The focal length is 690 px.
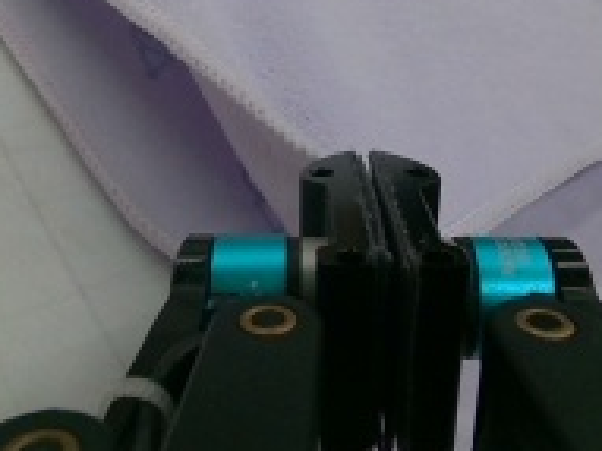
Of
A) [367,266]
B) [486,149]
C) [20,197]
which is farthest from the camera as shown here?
[486,149]

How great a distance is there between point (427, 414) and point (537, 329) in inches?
0.70

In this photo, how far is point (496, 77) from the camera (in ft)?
0.81

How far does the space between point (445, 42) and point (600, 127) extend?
0.206 ft

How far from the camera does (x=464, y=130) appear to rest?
21.8 centimetres

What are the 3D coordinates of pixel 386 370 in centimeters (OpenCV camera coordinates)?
(1.1, 1.8, 8.8)

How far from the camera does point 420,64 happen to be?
233mm

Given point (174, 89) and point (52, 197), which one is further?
point (174, 89)

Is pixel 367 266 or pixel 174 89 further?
pixel 174 89

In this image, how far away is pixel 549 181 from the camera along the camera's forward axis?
0.21 meters

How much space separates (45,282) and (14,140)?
40mm

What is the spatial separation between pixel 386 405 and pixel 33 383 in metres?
0.07

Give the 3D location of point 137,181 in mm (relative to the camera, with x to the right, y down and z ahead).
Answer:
(-39, -11, 163)

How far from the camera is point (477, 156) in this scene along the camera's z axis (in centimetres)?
21.1

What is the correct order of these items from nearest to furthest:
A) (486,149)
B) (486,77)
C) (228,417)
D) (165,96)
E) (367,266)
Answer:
(228,417), (367,266), (165,96), (486,149), (486,77)

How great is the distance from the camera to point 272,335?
0.07 m

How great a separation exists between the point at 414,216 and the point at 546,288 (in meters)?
0.02

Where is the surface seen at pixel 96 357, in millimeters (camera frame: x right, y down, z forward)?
(-39, 25, 133)

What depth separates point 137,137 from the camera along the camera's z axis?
171 mm

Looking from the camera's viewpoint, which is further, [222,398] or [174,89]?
[174,89]

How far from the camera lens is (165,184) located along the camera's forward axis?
0.17m

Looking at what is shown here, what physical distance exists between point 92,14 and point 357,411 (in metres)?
0.15

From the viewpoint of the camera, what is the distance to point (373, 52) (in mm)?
227
